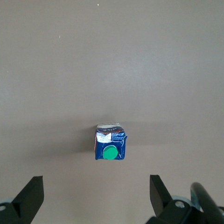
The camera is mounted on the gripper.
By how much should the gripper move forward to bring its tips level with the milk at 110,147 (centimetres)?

Approx. 23.7 centimetres.

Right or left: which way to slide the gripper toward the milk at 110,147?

Right, judging by the image.

